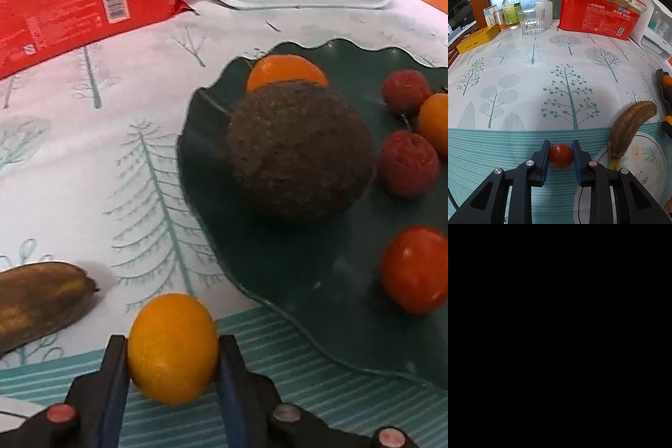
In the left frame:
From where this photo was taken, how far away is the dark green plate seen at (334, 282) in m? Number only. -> 0.13
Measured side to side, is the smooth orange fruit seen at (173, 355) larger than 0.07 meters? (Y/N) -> N
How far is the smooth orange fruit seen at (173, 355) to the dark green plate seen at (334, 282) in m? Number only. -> 0.07
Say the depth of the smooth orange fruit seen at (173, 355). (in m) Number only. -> 0.10
